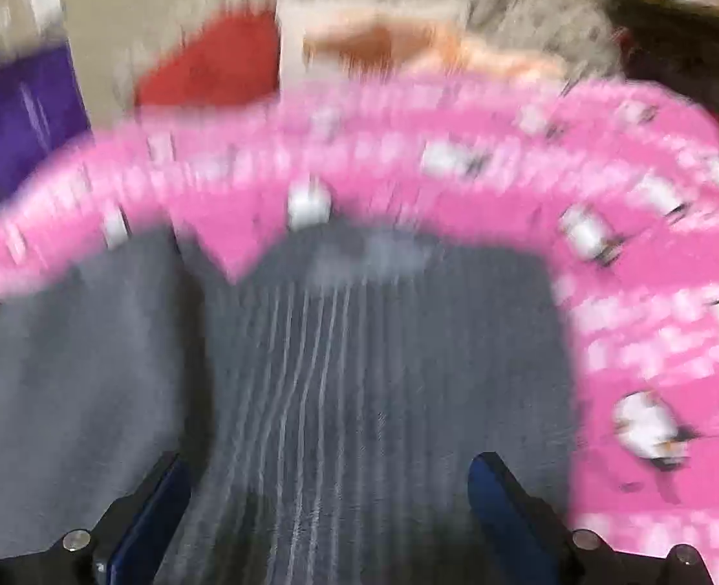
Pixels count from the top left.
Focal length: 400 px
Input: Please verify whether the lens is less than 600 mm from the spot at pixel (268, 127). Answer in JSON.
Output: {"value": true}
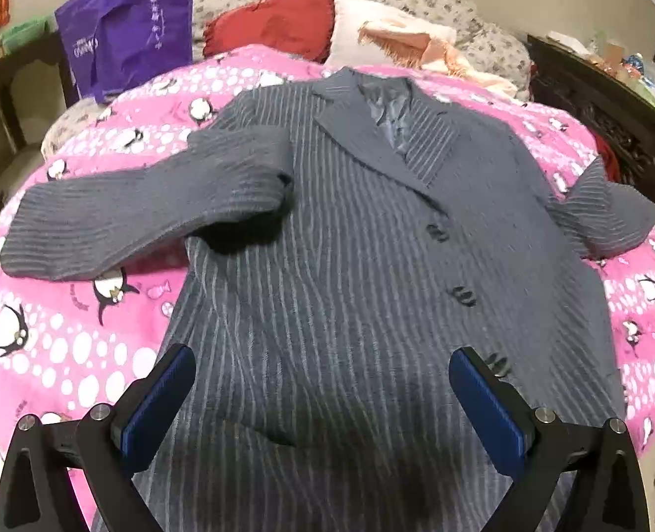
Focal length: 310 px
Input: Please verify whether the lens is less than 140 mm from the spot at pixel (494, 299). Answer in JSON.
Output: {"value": false}
